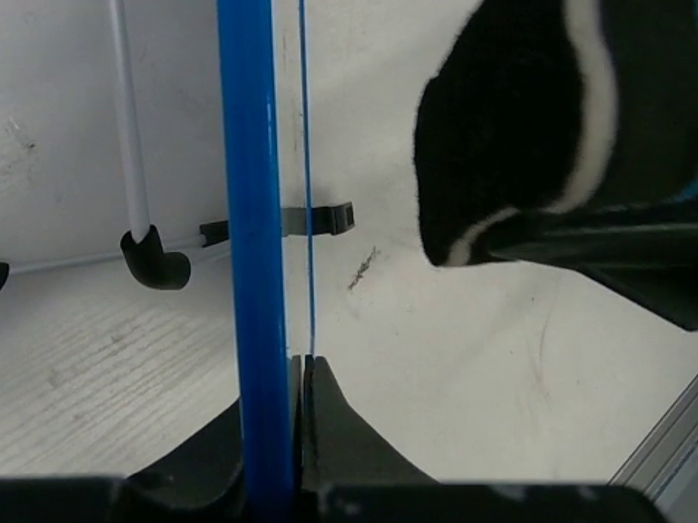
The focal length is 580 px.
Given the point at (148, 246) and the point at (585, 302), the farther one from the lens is the point at (585, 302).
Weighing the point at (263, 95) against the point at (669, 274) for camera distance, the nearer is the point at (263, 95).
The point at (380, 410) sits 329 millimetres from the camera.
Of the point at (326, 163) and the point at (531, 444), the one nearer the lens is the point at (326, 163).
